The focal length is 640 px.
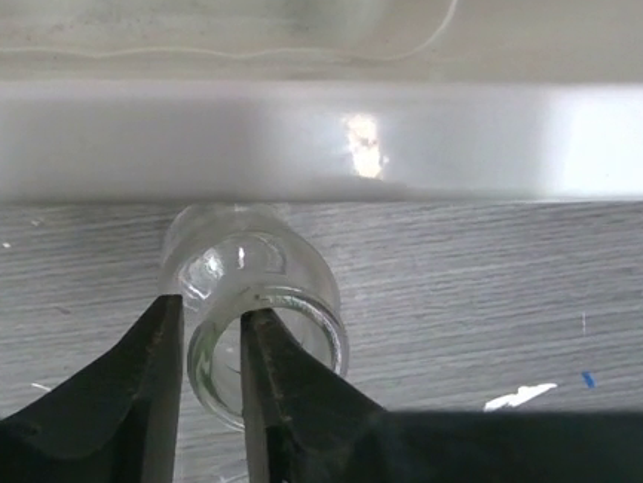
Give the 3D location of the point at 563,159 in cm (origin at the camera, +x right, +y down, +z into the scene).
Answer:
(2.4, -0.8, 6.8)

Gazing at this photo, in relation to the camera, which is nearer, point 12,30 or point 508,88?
point 508,88

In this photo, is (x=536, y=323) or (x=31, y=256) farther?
(x=536, y=323)

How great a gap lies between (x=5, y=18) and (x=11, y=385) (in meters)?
0.118

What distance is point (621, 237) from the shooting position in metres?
0.245

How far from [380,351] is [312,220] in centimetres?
5.4

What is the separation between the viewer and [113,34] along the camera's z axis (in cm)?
18.4

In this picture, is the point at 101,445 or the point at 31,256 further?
the point at 31,256

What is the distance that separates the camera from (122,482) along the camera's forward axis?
6.5 cm

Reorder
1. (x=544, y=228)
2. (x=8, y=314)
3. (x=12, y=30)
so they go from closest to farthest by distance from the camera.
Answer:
(x=12, y=30), (x=8, y=314), (x=544, y=228)

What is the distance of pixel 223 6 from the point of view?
0.190m

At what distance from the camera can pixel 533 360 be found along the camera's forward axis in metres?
0.248

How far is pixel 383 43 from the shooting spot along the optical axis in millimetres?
201

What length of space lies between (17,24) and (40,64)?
1.3 cm

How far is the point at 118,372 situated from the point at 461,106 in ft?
0.205

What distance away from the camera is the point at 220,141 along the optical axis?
60 millimetres

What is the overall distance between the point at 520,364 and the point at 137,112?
0.709ft

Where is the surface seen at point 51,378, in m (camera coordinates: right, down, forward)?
(-0.091, 0.046, 0.205)

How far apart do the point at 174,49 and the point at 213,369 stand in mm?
102

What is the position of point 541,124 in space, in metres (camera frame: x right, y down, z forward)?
(0.021, -0.011, 0.066)

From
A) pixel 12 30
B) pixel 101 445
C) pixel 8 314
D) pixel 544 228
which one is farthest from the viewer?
pixel 544 228

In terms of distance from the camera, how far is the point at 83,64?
18.3 cm

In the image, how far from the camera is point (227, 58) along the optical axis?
19.4cm
